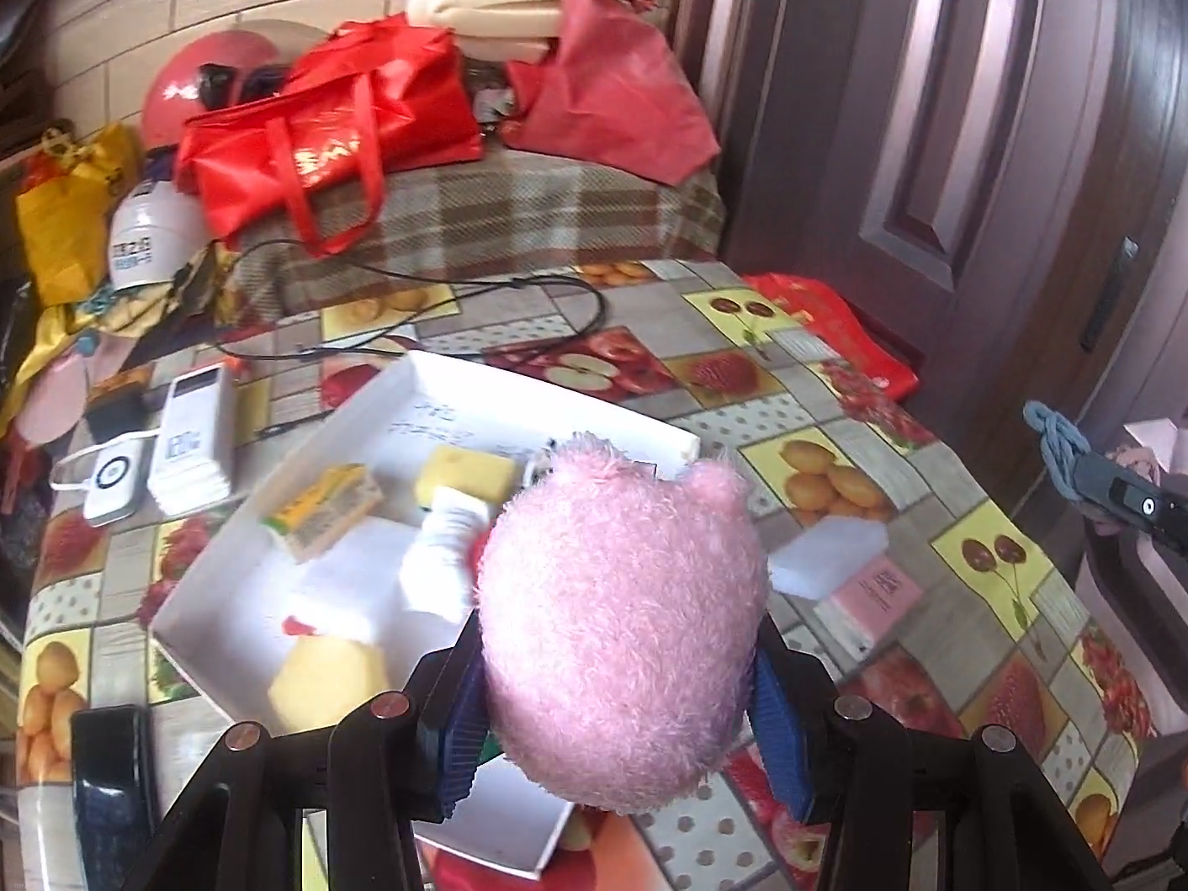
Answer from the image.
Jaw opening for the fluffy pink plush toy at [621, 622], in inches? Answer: The fluffy pink plush toy at [621, 622]: about 2.1 in.
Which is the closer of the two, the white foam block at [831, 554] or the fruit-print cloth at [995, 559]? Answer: Pretty sure it's the white foam block.
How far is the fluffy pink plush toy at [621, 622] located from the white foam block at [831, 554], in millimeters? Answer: That's roughly 273 mm.
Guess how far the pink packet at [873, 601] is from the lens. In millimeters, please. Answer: 301 mm from the camera.
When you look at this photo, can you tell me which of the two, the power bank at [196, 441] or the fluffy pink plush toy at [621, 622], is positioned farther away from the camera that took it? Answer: The power bank.
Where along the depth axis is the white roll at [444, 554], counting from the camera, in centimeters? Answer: About 25.9 cm from the camera.
